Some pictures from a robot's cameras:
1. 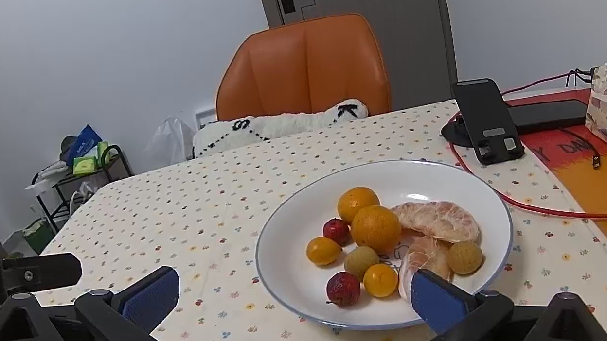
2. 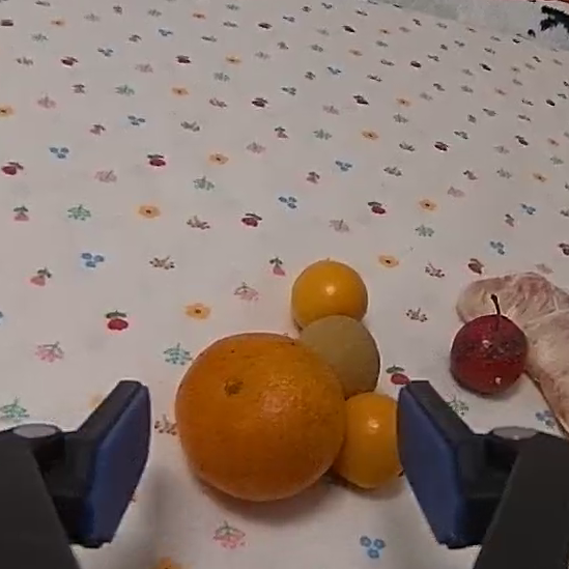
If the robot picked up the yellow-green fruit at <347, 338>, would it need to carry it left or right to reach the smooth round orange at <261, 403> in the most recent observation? Left.
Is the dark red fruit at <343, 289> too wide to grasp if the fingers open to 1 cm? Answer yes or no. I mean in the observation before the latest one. Yes.
